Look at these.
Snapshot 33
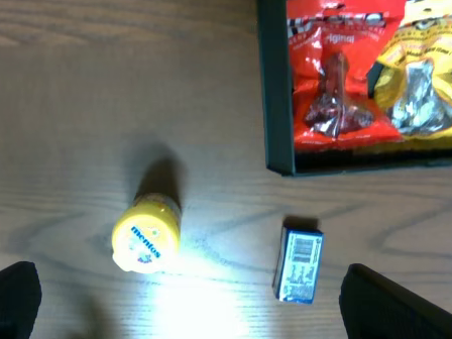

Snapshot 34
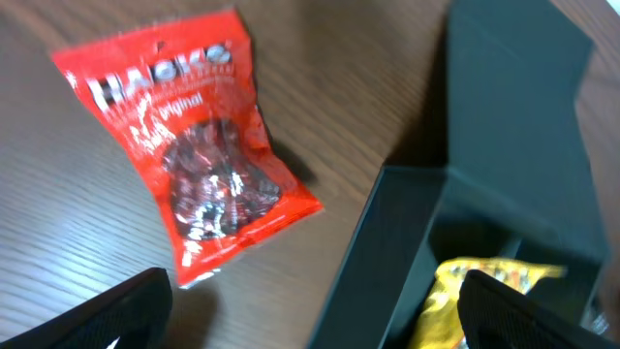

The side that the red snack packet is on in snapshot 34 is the left.
